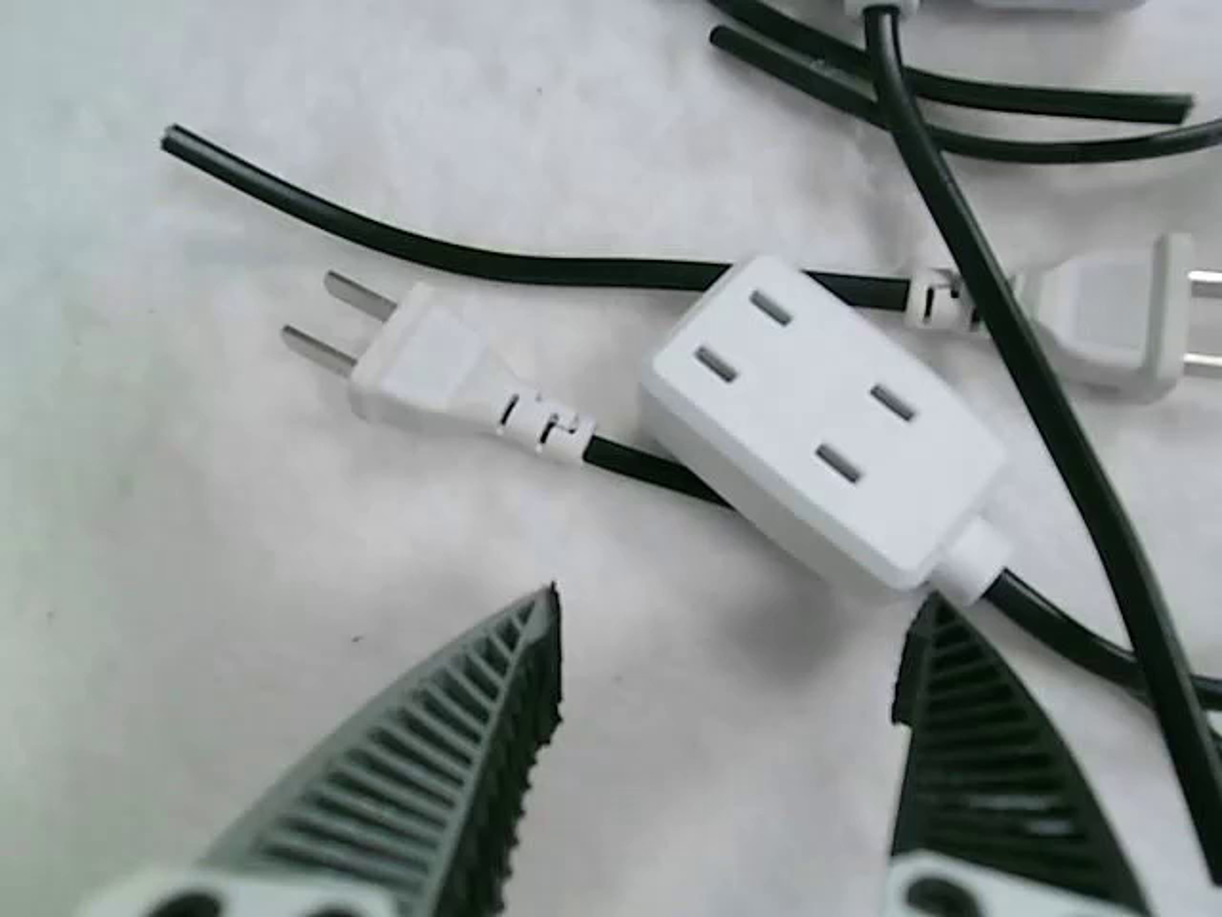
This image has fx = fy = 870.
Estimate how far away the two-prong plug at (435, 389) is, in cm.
13.4
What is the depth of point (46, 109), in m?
0.151
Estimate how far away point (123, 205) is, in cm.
14.8
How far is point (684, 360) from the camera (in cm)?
11.3
